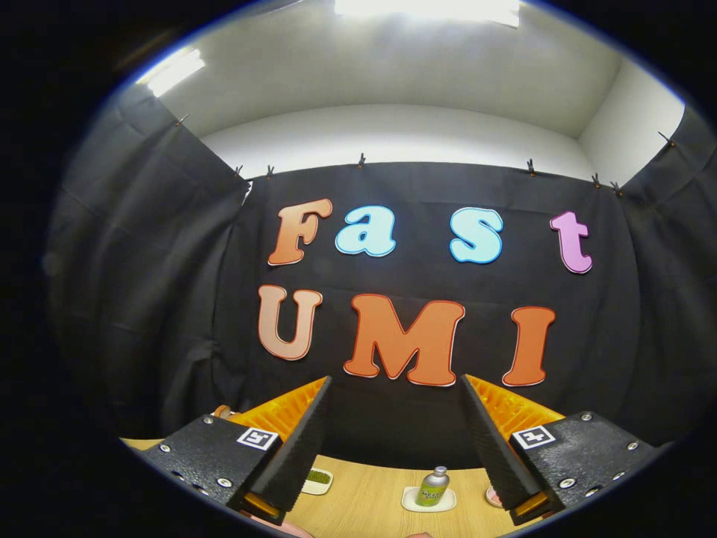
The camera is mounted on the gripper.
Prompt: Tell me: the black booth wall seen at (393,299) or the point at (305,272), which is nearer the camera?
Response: the black booth wall seen at (393,299)

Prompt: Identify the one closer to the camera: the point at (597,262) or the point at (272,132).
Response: the point at (597,262)

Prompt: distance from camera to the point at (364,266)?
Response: 843 mm

